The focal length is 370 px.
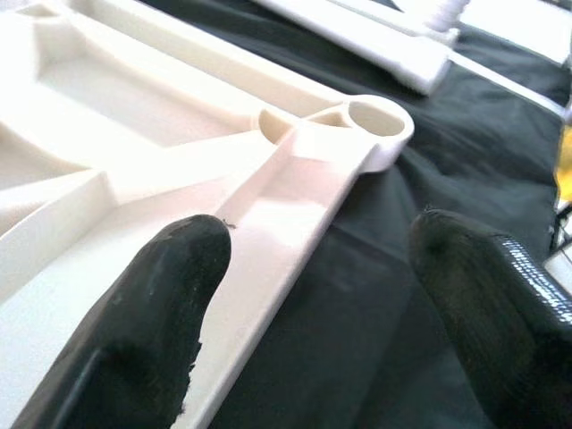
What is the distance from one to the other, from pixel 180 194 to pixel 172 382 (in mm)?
139

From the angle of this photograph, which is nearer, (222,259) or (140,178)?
(222,259)

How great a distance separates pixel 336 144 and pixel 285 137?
3.2 centimetres

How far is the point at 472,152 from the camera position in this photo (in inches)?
11.82

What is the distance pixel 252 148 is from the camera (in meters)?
0.213

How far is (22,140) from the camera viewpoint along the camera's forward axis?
195 millimetres

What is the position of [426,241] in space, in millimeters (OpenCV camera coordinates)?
(35, 7, 92)

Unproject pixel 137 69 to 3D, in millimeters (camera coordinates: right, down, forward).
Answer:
(-105, -101, 250)

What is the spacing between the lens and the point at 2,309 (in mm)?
143

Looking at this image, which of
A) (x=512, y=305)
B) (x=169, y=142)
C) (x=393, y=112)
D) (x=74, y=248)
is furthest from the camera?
(x=393, y=112)

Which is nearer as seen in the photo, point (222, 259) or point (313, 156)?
point (222, 259)

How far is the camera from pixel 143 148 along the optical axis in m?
0.213

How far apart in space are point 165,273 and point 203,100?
0.639 feet

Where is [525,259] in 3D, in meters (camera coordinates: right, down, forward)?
(0.043, 0.008, 0.067)

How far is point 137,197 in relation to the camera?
0.618 feet

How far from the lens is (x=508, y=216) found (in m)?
0.264

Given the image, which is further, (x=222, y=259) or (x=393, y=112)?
(x=393, y=112)

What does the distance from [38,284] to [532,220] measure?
306 mm

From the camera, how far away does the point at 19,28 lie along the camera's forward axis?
24.8 cm

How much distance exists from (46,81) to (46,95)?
0.049 ft

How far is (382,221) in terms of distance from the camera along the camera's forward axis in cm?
23.2

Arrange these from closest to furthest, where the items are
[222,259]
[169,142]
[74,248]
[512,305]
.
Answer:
[512,305] → [222,259] → [74,248] → [169,142]

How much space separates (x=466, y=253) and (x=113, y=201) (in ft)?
0.544
